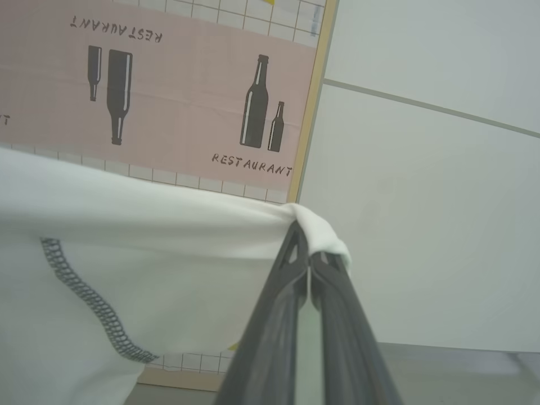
### the depth at point (295, 75)? A rough figure will do.
~566 millimeters

### the depth at point (180, 102)? A rough figure will do.
~585 millimeters

### the depth at point (228, 40)? A rough figure will do.
~551 millimeters

### the depth at point (150, 52)? A rough figure will do.
~560 millimeters

### the depth at point (132, 97)? A rough figure will do.
~584 millimeters

### the depth at point (383, 18)? A rough figure will do.
~651 millimeters

### Depth to point (321, 184), please. A rough figure will do.
~768 millimeters

